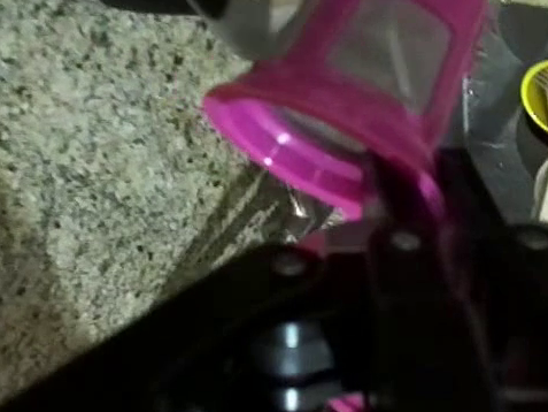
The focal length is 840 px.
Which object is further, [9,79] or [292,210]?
[292,210]

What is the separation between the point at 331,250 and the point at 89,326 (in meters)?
0.623

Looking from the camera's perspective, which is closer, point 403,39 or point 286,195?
point 403,39

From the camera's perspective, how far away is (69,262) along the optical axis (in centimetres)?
68.2

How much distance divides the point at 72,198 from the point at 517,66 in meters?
0.411

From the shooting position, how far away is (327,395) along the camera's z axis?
0.129 metres

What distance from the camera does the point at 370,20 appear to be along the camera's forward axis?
16.3 centimetres

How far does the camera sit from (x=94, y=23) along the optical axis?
2.018 feet

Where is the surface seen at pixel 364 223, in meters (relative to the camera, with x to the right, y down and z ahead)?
(0.015, 0.003, 0.143)

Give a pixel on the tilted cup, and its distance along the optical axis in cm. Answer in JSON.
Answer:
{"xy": [327, 77], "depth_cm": 15.4}

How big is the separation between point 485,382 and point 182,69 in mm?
643

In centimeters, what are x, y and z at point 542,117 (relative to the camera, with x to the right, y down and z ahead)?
(24.7, -8.1, 77.1)

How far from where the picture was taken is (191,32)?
707 mm

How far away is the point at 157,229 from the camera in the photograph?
76.0 centimetres

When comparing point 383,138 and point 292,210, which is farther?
point 292,210

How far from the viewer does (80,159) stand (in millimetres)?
653

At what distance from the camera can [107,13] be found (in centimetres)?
62.2
